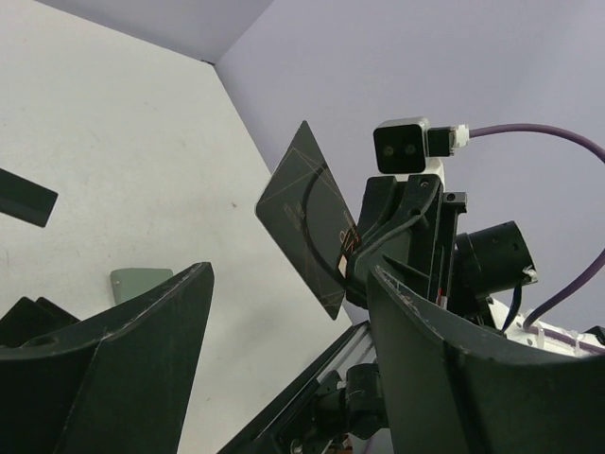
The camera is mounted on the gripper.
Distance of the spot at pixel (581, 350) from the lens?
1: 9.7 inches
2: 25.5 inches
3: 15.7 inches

3

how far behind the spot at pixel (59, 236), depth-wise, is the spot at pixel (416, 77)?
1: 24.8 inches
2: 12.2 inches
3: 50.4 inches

2

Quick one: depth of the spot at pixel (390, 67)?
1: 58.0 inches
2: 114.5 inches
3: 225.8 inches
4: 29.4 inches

4

